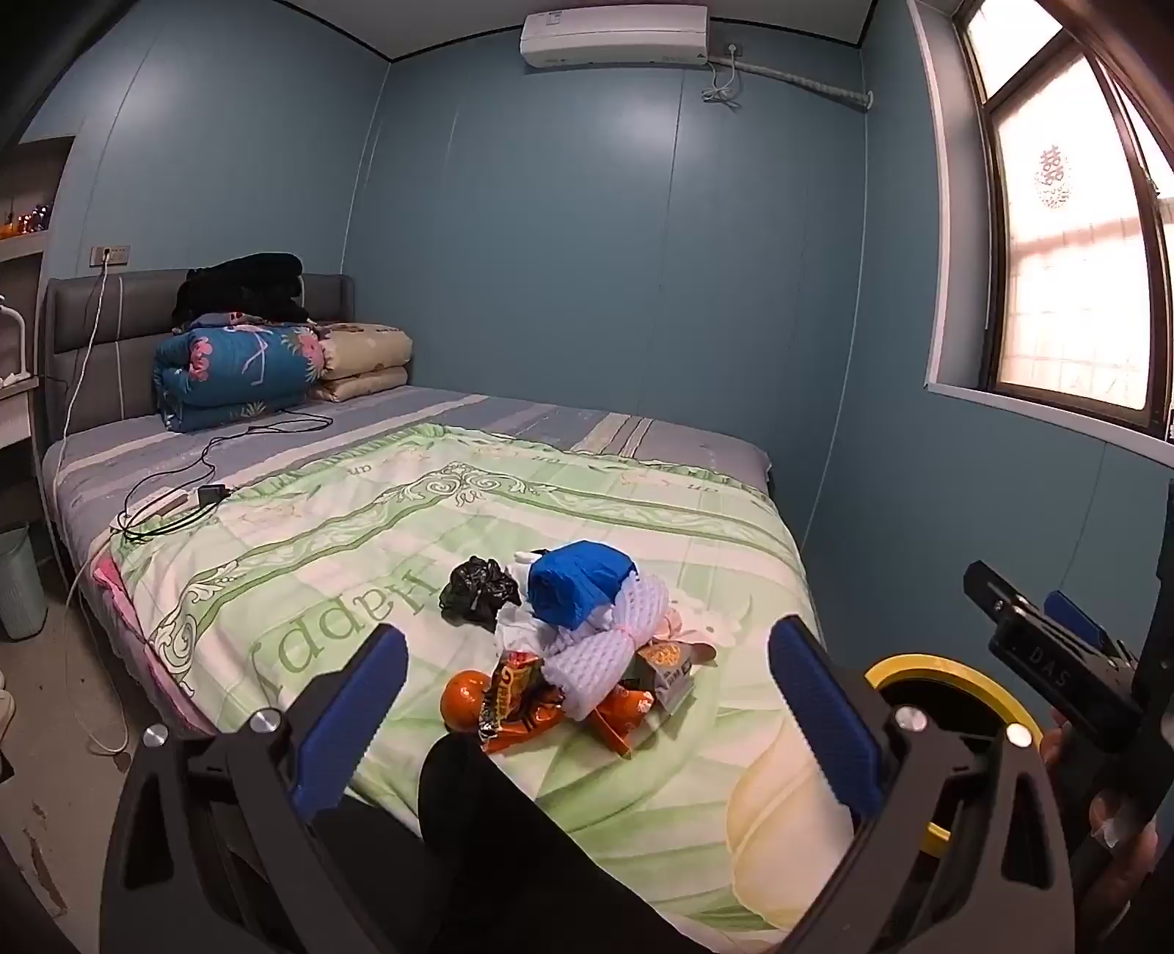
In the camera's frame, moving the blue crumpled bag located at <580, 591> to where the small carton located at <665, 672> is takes 6.9 centimeters right, 6.6 centimeters down and 1.5 centimeters back.
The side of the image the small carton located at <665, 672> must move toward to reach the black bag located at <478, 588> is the left.
